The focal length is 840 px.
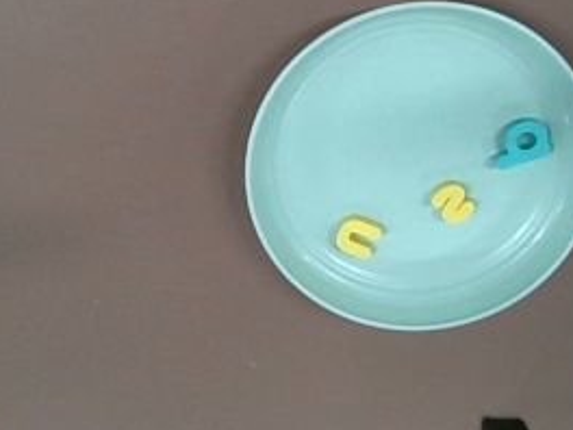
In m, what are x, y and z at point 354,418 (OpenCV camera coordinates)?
(0.046, 0.133, 0.572)

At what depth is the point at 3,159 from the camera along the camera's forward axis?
500 mm

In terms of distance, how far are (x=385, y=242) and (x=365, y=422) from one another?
0.449 ft

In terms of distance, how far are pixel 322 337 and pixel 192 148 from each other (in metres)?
0.150

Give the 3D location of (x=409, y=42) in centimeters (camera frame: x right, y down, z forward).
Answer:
(6.8, -9.5, 45.6)

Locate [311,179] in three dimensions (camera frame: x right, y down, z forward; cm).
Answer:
(1.5, -2.2, 49.3)

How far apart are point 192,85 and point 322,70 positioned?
0.248ft

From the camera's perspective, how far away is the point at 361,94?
471 millimetres

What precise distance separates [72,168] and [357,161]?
0.169 meters

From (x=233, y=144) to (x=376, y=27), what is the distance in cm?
10.9

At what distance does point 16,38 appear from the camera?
1.536 feet

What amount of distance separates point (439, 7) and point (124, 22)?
17.3 cm

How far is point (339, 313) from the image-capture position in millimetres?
508

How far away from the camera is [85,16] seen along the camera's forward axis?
46.2 centimetres

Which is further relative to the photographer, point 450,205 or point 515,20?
point 450,205

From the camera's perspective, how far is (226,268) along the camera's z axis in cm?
52.7

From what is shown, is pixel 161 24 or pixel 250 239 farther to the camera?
pixel 250 239

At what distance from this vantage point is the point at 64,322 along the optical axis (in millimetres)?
548

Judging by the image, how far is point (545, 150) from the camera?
1.551 feet

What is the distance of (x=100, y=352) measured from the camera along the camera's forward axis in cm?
55.7
